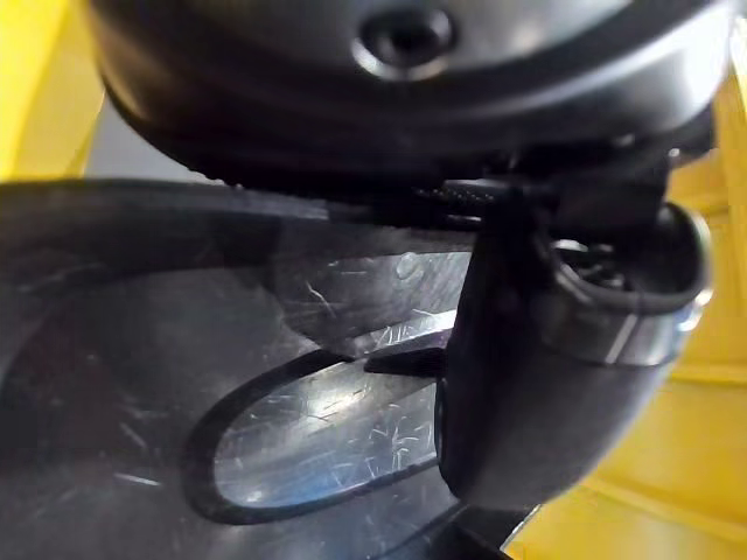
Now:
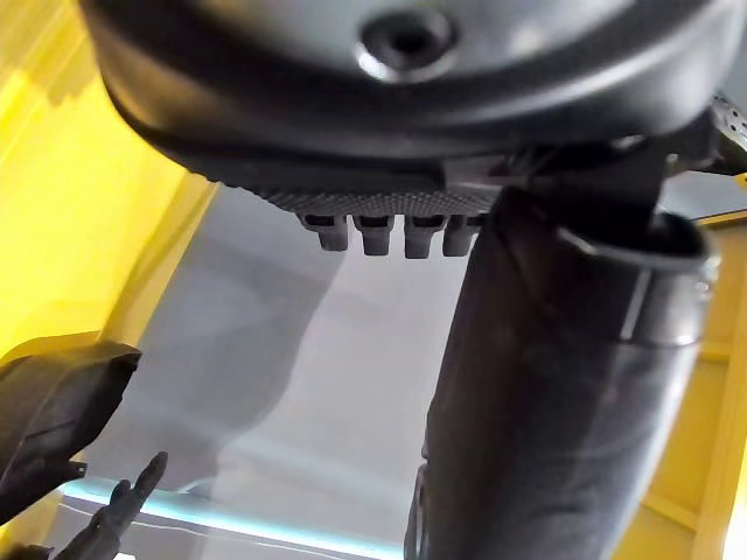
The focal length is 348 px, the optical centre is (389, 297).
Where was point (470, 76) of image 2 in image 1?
on the gripper
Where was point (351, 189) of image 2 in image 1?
on the gripper
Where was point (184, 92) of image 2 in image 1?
moved
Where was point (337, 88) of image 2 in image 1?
on the gripper
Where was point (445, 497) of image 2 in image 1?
on the gripper
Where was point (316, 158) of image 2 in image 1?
on the gripper
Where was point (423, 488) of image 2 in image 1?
on the gripper
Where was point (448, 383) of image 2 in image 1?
on the gripper
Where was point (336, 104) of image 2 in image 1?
on the gripper
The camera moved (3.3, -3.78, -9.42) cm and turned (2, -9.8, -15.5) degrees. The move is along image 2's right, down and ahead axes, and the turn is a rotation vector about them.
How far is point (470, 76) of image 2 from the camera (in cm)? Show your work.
Match in image 1: it moves with the camera, so can't triangulate
Depth ≈ 4.4 cm
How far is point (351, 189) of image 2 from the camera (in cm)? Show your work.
Match in image 1: it moves with the camera, so can't triangulate
Depth ≈ 6.8 cm
